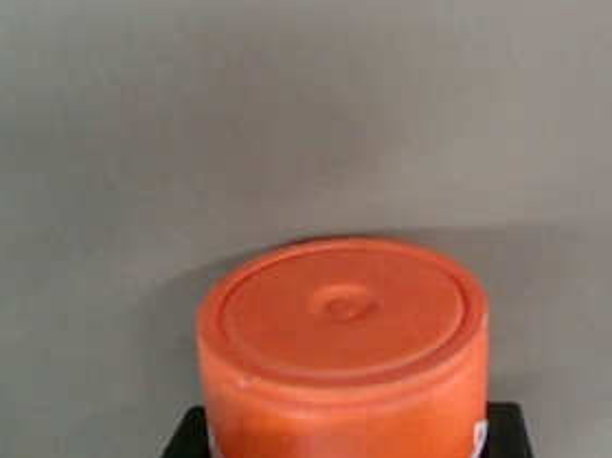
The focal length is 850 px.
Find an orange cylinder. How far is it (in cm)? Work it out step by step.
Position in the image: (341, 349)
Endpoints: (212, 444), (484, 441)
Size in pixels = √((484 - 212)² + (444 - 441)²) = 272 px
Physical size ≈ 4.1 cm
Depth = focal length × physical size / size in pixels = 850 × 4.1 / 272 = 12.8 cm
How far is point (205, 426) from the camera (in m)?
0.15
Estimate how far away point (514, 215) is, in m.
0.16
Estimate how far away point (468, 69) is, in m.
0.15
